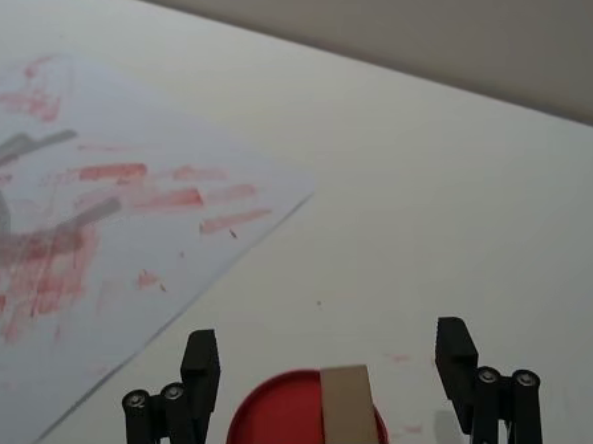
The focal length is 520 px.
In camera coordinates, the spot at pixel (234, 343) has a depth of 24cm.
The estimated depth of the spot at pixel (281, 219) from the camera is 30cm.
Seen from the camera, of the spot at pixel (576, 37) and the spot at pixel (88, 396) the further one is the spot at pixel (576, 37).
